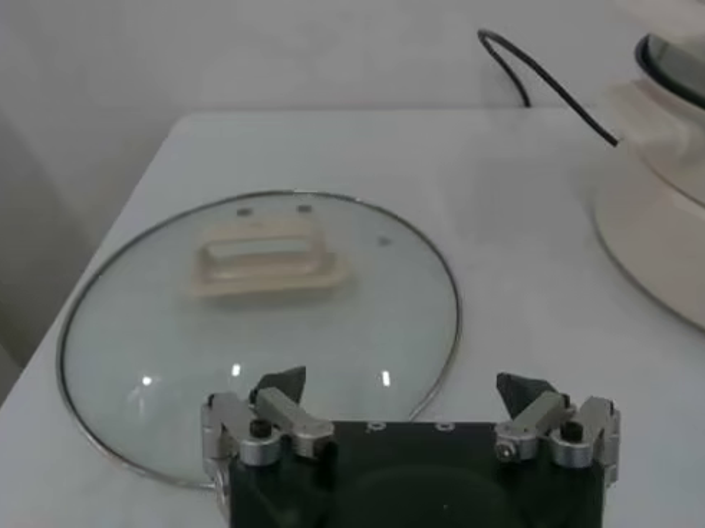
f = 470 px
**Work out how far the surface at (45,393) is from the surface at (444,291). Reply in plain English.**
The direct distance between the surface at (45,393) and the surface at (444,291) works out to 27.6 centimeters.

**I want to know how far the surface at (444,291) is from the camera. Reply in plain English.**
The surface at (444,291) lies at roughly 35.9 centimeters from the camera.

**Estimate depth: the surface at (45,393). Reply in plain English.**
The surface at (45,393) sits 30.5 centimeters from the camera.

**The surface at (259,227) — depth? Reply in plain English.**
The camera is separated from the surface at (259,227) by 33.5 centimeters.

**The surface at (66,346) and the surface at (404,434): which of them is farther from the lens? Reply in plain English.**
As for the surface at (66,346) and the surface at (404,434), the farther away is the surface at (66,346).

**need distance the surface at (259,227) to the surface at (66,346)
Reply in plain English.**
In the real scene, the surface at (259,227) and the surface at (66,346) are separated by 15.2 centimeters, point to point.

